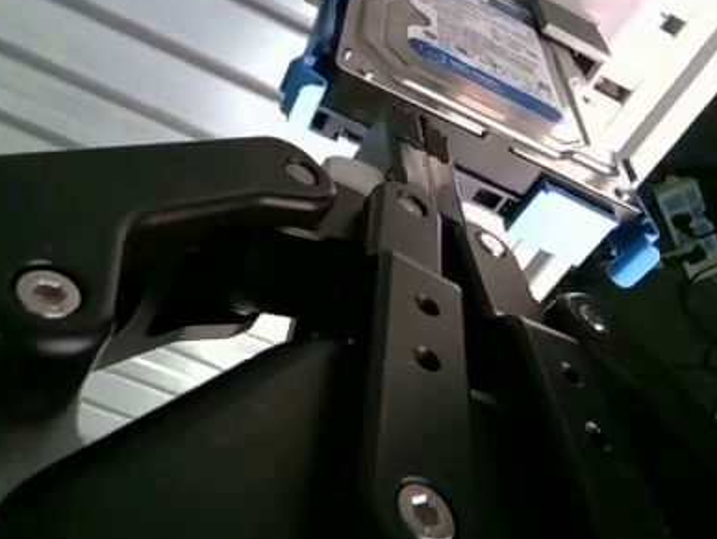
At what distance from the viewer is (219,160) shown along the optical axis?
106 mm

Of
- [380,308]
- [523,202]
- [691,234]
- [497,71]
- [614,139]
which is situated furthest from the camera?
[691,234]

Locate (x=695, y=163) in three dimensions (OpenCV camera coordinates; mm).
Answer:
(585, -183, 1253)

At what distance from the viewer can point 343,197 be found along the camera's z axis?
4.94 inches

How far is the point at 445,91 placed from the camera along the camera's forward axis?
209mm

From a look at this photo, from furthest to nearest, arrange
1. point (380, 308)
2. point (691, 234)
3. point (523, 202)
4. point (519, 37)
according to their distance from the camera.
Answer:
point (691, 234), point (519, 37), point (523, 202), point (380, 308)

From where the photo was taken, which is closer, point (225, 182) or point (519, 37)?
point (225, 182)

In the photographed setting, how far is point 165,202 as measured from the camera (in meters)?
0.09

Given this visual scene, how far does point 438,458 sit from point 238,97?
0.32 m

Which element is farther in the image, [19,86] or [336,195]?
[19,86]

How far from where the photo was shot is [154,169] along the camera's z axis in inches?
3.78

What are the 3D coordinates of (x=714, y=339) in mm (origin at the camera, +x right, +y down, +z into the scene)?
(728, 143, 1507)

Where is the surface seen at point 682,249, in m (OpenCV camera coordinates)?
(0.603, -0.039, 1.356)

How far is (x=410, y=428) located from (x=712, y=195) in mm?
1367

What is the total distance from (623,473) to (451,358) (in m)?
0.02

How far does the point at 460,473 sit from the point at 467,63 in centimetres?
18.2

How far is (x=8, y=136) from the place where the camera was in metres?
0.39

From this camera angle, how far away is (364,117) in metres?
0.20

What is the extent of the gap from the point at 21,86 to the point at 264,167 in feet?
1.04

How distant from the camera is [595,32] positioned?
314mm

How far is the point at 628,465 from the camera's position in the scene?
85 millimetres

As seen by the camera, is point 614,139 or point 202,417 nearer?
point 202,417
